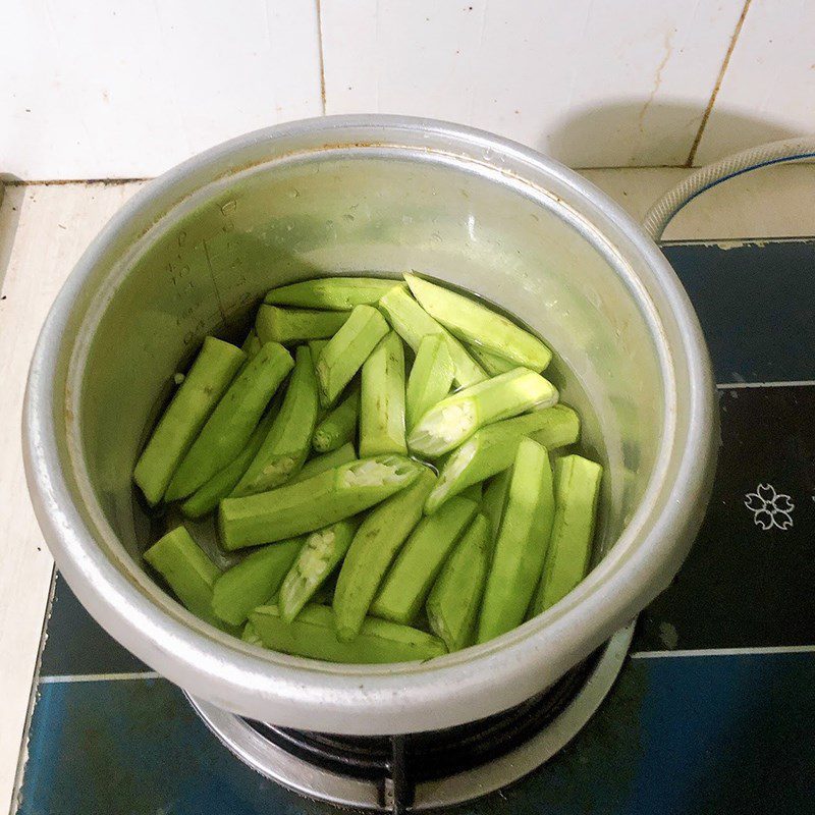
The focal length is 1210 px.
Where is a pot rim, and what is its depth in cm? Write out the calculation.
Pixel: (411, 681)
Edges: (54, 553), (711, 431)
Span in the image = √((711 − 54)² + (553 − 431)²) = 668 px
Real span ≈ 21.9 cm
Depth = focal length × real span / span in the image = 1210 × 21.9 / 668 = 39.7 cm
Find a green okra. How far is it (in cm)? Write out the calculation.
Pixel: (314, 500)
Edges: (220, 533), (422, 466)
Span in the image = √((422 − 220)² + (533 − 466)²) = 213 px
Real span ≈ 9.0 cm
Depth = focal length × real span / span in the image = 1210 × 9.0 / 213 = 51.1 cm
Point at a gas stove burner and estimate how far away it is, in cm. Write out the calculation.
Pixel: (425, 754)
Edges: (251, 766), (599, 705)
Span in the image = √((599 − 251)² + (766 − 705)²) = 353 px
Real span ≈ 14.4 cm
Depth = focal length × real span / span in the image = 1210 × 14.4 / 353 = 49.4 cm
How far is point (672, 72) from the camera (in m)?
0.652
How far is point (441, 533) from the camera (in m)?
0.510
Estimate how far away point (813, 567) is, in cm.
54.5
